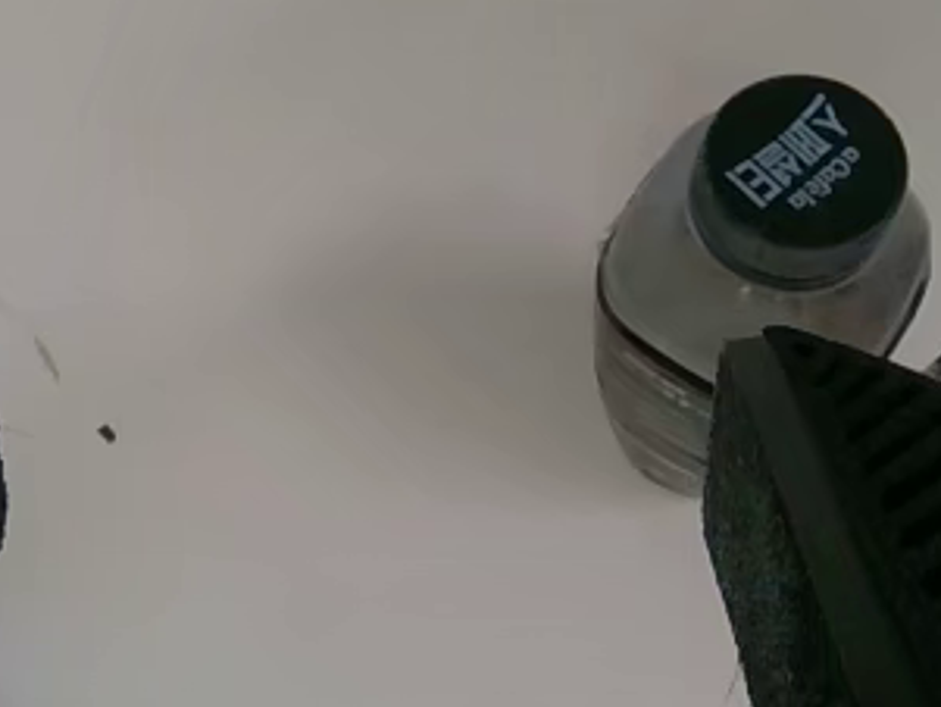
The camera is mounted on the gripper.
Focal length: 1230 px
(1) Say the depth of the ribbed black cap at pixel [798, 176]. Use mm. Roughly is fine. Spell it out.
Solution: two hundred twenty-eight millimetres
(2) To grasp the ribbed black cap at pixel [798, 176], what opening width is needed in mm? Roughly is fine. Spell it out.
Solution: thirty-seven millimetres
